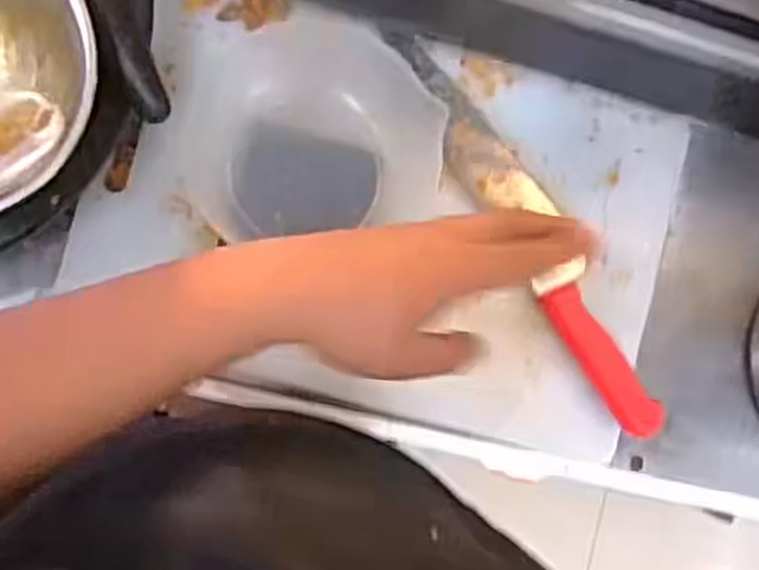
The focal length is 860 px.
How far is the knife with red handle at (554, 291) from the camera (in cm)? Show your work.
Edge pixels: (395, 30), (660, 433)
True size ≈ 36.7 cm
Apparent size = √((660 − 395)² + (433 − 30)²) = 482 px
Depth = focal length × true size ÷ apparent size = 860 × 36.7 ÷ 482 = 65.5 cm
